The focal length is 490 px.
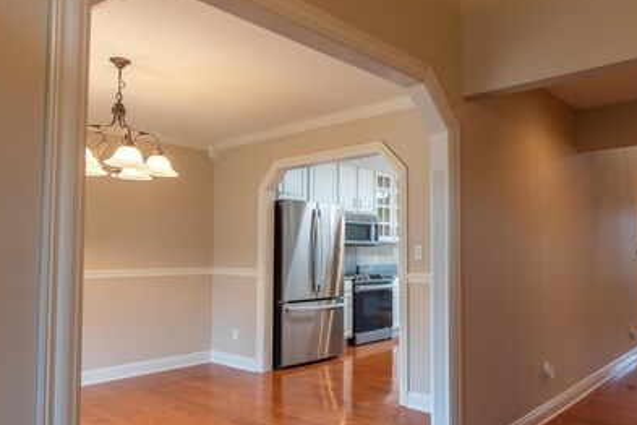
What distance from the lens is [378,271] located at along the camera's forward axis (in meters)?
7.30

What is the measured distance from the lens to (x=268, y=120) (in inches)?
189

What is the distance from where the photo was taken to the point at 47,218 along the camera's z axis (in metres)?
1.28

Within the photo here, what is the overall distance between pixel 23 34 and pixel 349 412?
10.8 feet

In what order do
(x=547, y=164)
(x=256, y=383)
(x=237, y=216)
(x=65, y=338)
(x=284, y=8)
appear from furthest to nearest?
(x=237, y=216)
(x=256, y=383)
(x=547, y=164)
(x=284, y=8)
(x=65, y=338)

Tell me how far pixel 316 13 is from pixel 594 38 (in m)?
1.37

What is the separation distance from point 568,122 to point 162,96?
330 centimetres

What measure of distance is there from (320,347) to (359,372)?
667mm

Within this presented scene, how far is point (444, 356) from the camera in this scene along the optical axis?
2558 mm

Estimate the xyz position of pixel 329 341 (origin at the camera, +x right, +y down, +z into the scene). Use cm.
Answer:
(15, 149, 561)

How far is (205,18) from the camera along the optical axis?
270cm

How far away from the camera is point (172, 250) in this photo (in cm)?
555

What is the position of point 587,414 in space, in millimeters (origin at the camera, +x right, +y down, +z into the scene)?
(2068, 1558, 3412)

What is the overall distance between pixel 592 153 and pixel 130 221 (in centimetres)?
456

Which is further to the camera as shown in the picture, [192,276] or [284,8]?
[192,276]

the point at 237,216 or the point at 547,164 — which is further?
the point at 237,216

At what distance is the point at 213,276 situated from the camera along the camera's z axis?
5.84 m

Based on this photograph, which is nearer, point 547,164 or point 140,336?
point 547,164

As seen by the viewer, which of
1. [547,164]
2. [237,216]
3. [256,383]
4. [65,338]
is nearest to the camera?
[65,338]

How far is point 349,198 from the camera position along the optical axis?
6.54 metres

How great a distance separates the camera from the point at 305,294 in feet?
17.8

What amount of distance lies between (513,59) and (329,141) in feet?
7.42

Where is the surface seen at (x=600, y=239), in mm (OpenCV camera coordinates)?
(2658, 250, 4221)
